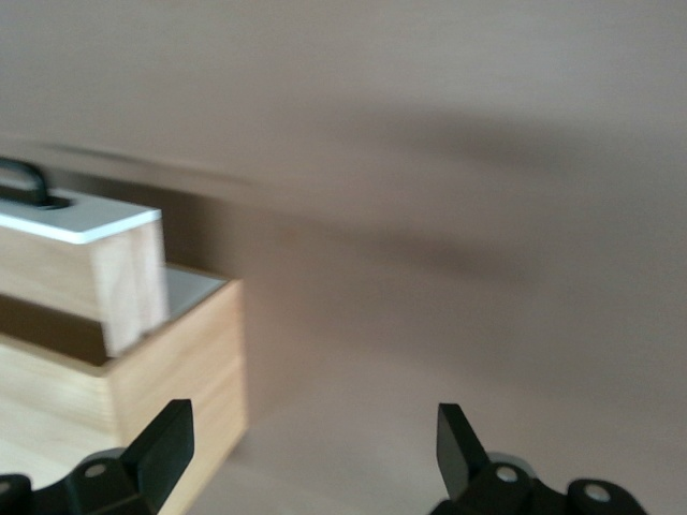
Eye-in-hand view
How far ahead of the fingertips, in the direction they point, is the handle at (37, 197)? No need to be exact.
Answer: about 20 cm
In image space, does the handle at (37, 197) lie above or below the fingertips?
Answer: above
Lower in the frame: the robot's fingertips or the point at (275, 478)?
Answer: the point at (275, 478)
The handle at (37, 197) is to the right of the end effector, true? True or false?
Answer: false
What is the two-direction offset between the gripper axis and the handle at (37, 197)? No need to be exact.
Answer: 25 cm left, then 9 cm up
